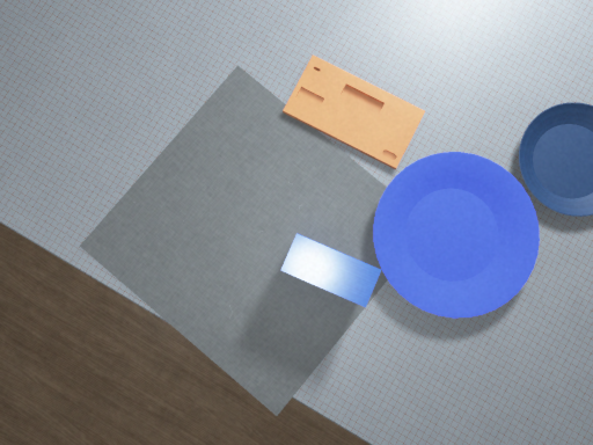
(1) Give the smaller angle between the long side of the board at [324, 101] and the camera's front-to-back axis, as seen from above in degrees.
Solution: Roughly 66 deg.
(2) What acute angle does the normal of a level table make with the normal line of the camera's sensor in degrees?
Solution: Roughly 5 deg.
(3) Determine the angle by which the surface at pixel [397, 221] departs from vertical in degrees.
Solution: Roughly 70 deg.
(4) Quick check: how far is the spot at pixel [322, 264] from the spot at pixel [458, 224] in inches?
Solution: Roughly 8.9 in.
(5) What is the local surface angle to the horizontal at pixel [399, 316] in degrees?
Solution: Roughly 0 deg.
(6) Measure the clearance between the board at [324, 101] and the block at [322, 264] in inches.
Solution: Roughly 5.9 in.
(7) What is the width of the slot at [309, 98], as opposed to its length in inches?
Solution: Roughly 0.8 in.
